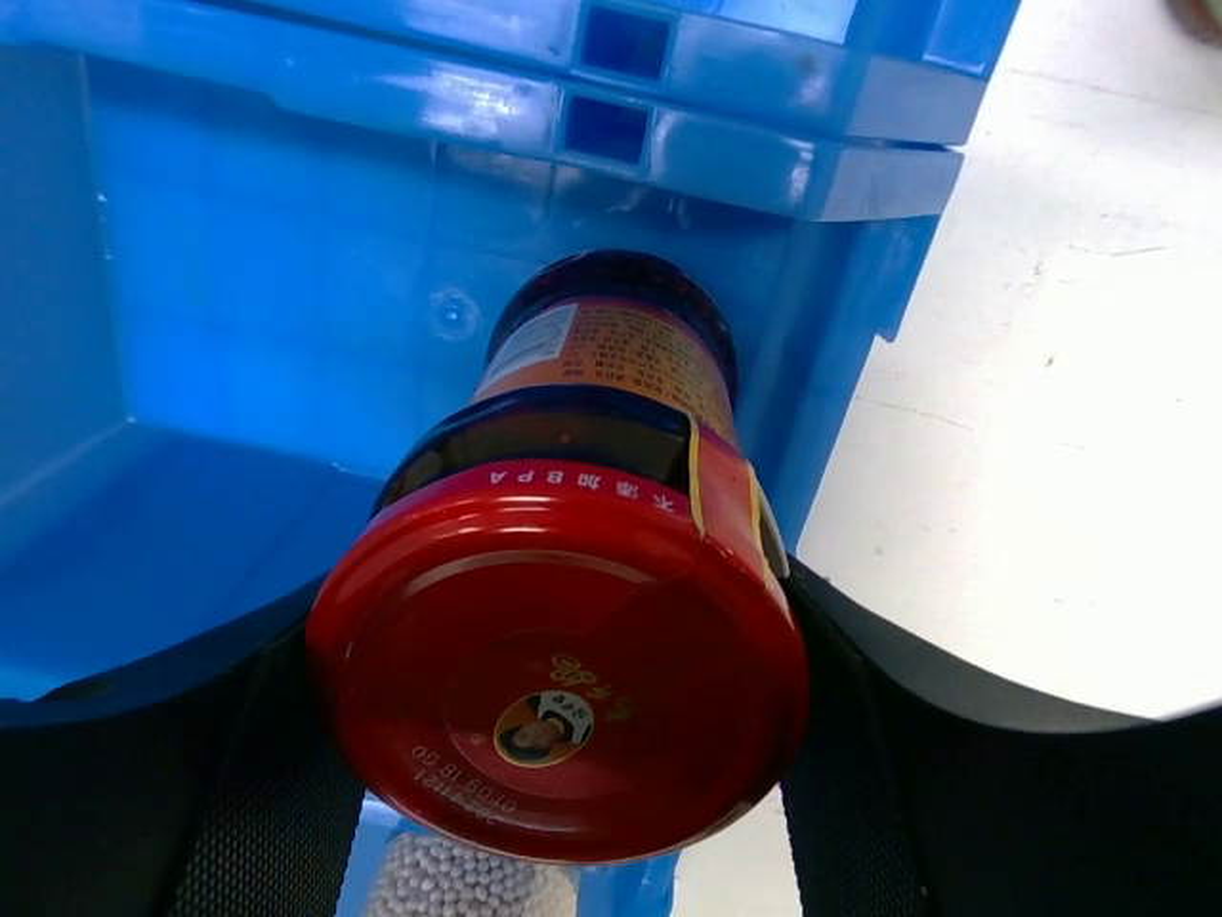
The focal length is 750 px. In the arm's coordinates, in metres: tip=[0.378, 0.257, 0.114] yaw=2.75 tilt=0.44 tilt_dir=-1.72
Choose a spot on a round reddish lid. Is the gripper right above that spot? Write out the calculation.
Round reddish lid: at (566, 682)
Where the gripper would land: (580, 553)
Error right in the image: about 0.007 m
Error up in the image: about 0.016 m, ignoring height (the point only appears below the landing spot because of the viewpoint)
Image right, in the arm's axes = (cos(yaw), sin(yaw)) = (cos(2.75), sin(2.75)) = (-0.924, 0.382)
Image up, in the arm's axes = (-sin(yaw), cos(yaw)) = (-0.382, -0.924)
Move = error right * image right + error up * image up = 0.007 * (-0.924, 0.382) + 0.016 * (-0.382, -0.924) = (-0.013, -0.012) m
Goal = tip + move = (0.378, 0.257) + (-0.013, -0.012) = (0.365, 0.245) m
Distance to move = sqrt((-0.013)^2 + (-0.012)^2) = 0.018 m
Lined up (within 0.02 m)? 0.018 < 0.02, so yes
